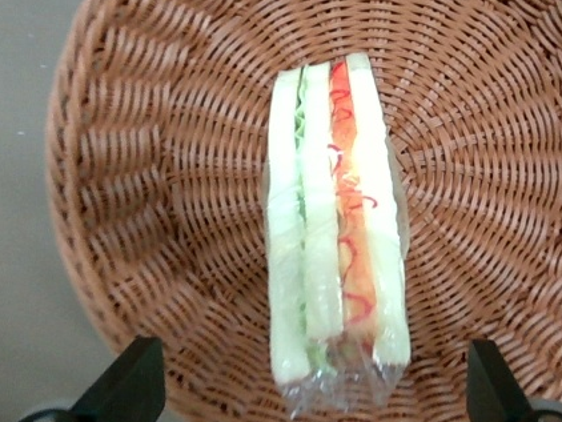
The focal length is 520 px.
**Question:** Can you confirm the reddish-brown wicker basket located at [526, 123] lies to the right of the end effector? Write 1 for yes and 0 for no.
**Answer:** 1

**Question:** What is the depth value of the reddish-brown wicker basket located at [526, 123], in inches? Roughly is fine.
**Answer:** approx. 11 inches

